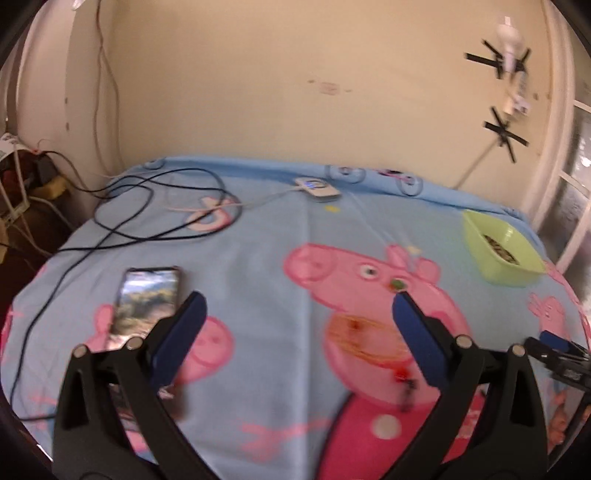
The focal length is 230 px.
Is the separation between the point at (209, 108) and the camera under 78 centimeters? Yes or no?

yes

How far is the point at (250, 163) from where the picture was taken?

In camera coordinates, the point at (250, 163) has a depth of 45.5 centimeters.

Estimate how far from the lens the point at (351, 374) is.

The depth of the point at (351, 374) is 16.2 centimeters.

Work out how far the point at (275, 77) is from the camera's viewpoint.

Measured from the camera, the point at (275, 77) is 37.4 centimeters away.

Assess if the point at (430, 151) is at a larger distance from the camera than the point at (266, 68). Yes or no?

yes

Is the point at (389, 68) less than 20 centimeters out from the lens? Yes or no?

no

